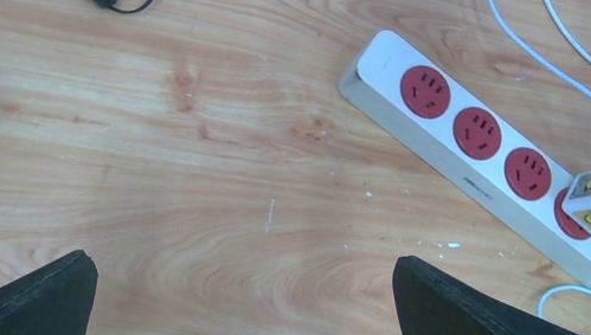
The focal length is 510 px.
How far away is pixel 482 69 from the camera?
40.8 cm

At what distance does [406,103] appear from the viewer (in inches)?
13.34

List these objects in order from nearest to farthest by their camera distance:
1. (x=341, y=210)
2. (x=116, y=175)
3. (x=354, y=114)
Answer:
(x=116, y=175) → (x=341, y=210) → (x=354, y=114)

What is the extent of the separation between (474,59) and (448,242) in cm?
14.6

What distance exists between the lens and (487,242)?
0.369 m

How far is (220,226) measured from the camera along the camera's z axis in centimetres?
30.7

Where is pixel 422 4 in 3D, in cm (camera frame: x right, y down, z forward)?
(9.5, -12.3, 40.5)

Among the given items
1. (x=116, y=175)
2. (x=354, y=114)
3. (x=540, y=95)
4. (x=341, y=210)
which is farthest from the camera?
(x=540, y=95)

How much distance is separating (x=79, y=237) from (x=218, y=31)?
0.160 m

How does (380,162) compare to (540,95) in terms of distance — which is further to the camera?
(540,95)

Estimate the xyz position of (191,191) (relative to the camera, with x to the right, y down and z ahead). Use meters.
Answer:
(-0.064, 0.015, 0.306)

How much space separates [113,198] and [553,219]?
287 millimetres

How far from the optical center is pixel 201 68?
33.0cm

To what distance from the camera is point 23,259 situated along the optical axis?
264mm

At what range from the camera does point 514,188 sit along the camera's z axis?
0.350 m

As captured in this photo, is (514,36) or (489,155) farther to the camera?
(514,36)

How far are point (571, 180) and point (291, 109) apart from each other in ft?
0.659

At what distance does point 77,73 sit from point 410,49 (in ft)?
0.704

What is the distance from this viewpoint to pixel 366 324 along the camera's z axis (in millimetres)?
322

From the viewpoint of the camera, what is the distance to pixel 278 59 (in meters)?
0.351

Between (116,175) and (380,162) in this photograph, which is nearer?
(116,175)

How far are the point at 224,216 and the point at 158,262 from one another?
4.9 centimetres

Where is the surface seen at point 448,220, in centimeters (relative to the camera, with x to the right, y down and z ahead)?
(10.4, 3.7, 36.2)
